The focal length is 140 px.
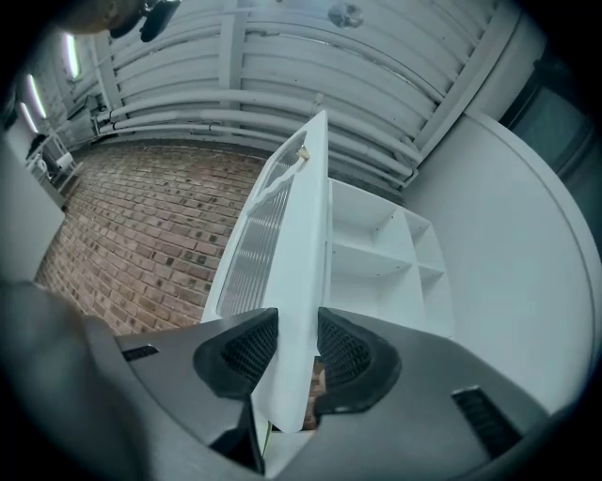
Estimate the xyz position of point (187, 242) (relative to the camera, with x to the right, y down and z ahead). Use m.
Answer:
(-0.565, 0.022, 0.614)

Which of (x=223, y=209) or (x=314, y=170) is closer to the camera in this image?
(x=314, y=170)

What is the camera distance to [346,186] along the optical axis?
613mm

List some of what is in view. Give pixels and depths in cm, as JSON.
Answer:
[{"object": "shelves", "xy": [376, 253], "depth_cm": 46.9}]

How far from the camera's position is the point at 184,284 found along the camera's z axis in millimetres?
528

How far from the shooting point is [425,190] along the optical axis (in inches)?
39.56

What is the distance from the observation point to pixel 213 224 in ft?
2.280

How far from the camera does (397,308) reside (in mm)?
504

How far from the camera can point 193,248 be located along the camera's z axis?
2.002ft

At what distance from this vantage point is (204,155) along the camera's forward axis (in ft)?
3.079

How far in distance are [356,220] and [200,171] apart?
110.0cm

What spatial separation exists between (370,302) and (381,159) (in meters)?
1.092

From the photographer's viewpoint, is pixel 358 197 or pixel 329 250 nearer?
pixel 329 250

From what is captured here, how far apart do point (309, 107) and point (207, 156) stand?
2.845ft

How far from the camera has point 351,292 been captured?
0.627m

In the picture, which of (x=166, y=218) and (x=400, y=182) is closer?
(x=166, y=218)

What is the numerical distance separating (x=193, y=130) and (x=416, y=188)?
7.469ft

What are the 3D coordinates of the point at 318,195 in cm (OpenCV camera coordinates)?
(2.0, -4.4, 14.3)
